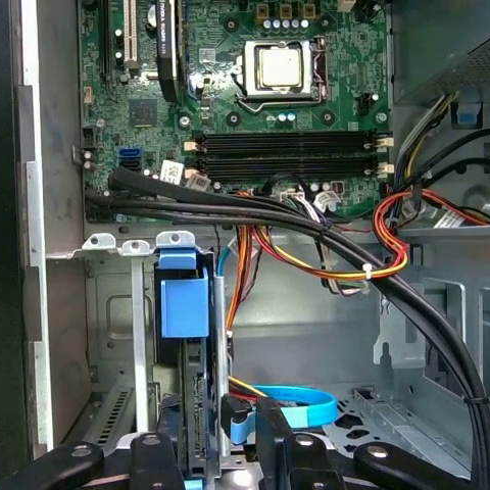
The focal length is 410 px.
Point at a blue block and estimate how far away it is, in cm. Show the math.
Position in the image: (185, 296)
Opposite edges: (184, 280), (185, 337)
Size in pixels = √((185 − 184)² + (337 − 280)²) = 57 px
True size ≈ 2.6 cm
Distance = focal length × true size ÷ size in pixels = 410 × 2.6 ÷ 57 = 18.7 cm
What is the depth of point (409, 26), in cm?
30.4
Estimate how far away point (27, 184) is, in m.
0.169
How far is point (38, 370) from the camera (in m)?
0.171
